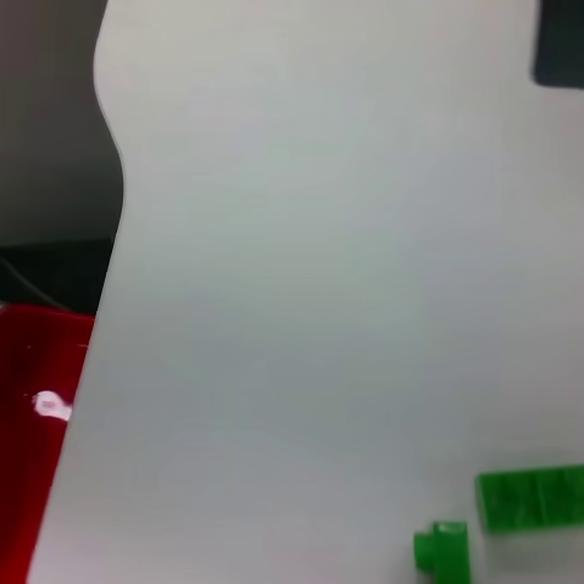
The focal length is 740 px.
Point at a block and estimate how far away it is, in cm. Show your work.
Location: (561, 498)
Endpoints: (538, 468), (543, 528)
Span in the image = √((543 − 538)² + (528 − 468)²) = 60 px
Actual span ≈ 1.7 cm
Distance from the camera = focal length × actual span / span in the image = 740 × 1.7 / 60 = 21.0 cm
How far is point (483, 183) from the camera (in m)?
0.253
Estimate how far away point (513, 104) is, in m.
0.261
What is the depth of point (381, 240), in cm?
24.9
